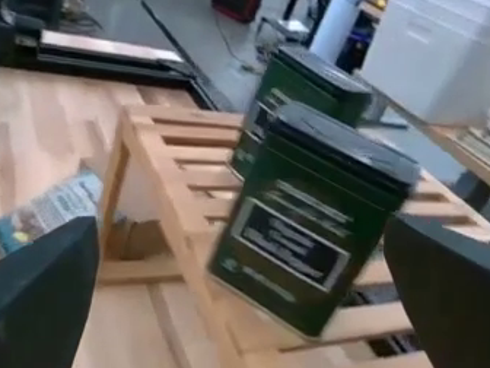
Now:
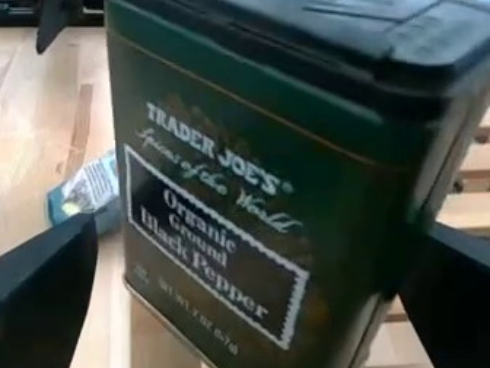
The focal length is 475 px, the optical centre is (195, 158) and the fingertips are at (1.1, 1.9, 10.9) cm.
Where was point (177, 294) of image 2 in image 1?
[257, 274]
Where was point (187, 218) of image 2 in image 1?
[285, 232]
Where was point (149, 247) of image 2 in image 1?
[245, 249]
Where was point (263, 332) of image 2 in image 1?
[315, 285]
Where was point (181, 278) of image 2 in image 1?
[266, 264]
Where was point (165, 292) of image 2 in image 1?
[246, 274]
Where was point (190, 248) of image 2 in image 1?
[281, 247]
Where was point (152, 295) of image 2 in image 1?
[232, 277]
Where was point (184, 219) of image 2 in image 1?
[282, 233]
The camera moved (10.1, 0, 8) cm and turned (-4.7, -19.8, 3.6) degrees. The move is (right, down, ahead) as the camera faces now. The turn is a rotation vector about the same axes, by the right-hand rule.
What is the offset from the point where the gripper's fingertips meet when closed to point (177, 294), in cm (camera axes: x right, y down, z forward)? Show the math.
In image 1: (257, 274)
Lens distortion: small
Without the rotation = (257, 274) rotated by (4.7, 19.8, -3.6) degrees = (444, 234)
Parallax in x = 444 - 177 = 267 px
Pixels from centre = 444 - 195 = 249 px
Depth = (focal length * move right - pixels from centre * move ahead) / parallax = (475 * 10.1 - 249 * 8) / 267 = (4797.5 - 1992) / 267 = 2805.5 / 267 = 10.5 cm
Right of the camera = (x - centre x) * depth / focal length = (177 - 195) * 10.5 / 475 = -0.4 cm
Down from the camera = (y - centre y) * depth / focal length = (294 - 158) * 10.5 / 475 = 3.0 cm
From the fingertips = (right, down, depth) - fingertips = (-0.4, 3.0, 10.5) - (1.1, 1.9, 10.9) = (-1.5, 1.1, -0.4) cm
Would the fingertips close on that exact spot? yes
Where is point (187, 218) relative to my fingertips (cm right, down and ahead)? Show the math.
In image 1: (285, 232)
Lens distortion: small
Without the rotation = (285, 232) rotated by (4.7, 19.8, -3.6) degrees = (477, 188)
Parallax in x = 477 - 187 = 290 px
Pixels from centre = 477 - 195 = 282 px
Depth = (focal length * move right - pixels from centre * move ahead) / parallax = (475 * 10.1 - 282 * 8) / 290 = (4797.5 - 2256) / 290 = 2541.5 / 290 = 8.8 cm
Right of the camera = (x - centre x) * depth / focal length = (187 - 195) * 8.8 / 475 = -0.1 cm
Down from the camera = (y - centre y) * depth / focal length = (218 - 158) * 8.8 / 475 = 1.1 cm
From the fingertips = (right, down, depth) - fingertips = (-0.1, 1.1, 8.8) - (1.1, 1.9, 10.9) = (-1.2, -0.8, -2.1) cm
Would the fingertips close on that exact spot? maybe
